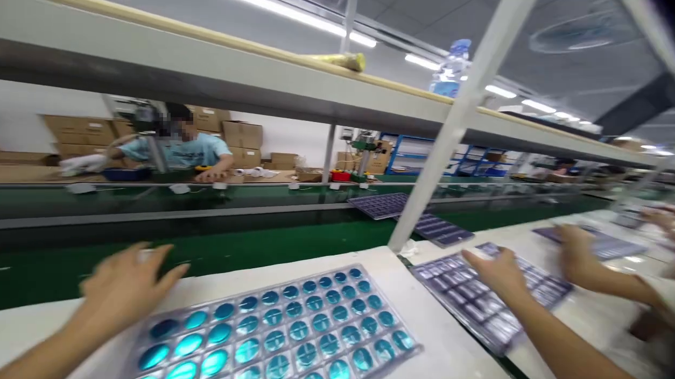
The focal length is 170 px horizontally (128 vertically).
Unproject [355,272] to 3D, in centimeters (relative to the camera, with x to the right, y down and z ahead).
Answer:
(4.3, 26.0, 39.4)

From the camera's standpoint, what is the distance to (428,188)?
1.270 ft

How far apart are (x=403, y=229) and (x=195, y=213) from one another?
98.8 centimetres

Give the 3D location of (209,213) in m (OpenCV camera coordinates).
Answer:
(-0.660, 0.166, 0.872)

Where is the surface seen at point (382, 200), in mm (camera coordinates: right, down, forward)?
(225, 73, 843)

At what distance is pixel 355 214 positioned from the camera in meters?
0.730

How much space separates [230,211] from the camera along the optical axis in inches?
35.35

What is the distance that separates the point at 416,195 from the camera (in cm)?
40.5

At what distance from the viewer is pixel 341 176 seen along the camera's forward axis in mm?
1121

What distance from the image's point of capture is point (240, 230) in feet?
3.089

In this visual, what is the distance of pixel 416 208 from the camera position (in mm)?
413

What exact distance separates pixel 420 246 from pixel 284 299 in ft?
1.365

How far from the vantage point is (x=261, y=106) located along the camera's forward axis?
730 millimetres

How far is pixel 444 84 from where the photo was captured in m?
0.382

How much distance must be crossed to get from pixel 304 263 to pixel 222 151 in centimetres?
118.0
